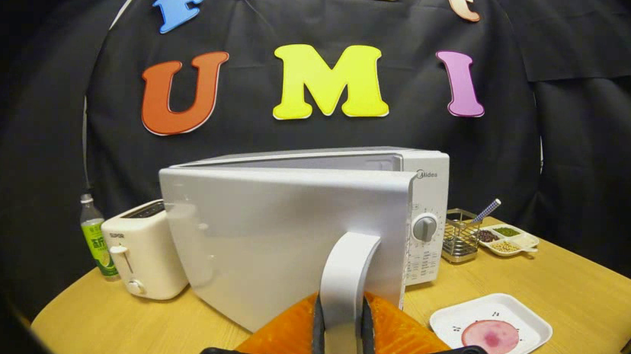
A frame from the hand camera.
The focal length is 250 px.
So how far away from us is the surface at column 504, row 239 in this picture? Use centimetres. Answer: Approximately 41.4 cm.
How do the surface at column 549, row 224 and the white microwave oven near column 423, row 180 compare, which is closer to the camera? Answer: Going with the white microwave oven near column 423, row 180.
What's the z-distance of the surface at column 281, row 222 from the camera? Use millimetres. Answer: That's 153 mm.
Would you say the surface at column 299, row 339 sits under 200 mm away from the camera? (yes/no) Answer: Yes.
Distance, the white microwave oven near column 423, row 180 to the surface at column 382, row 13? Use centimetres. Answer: The distance is about 80.1 cm.
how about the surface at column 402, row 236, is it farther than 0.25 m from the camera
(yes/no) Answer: No.
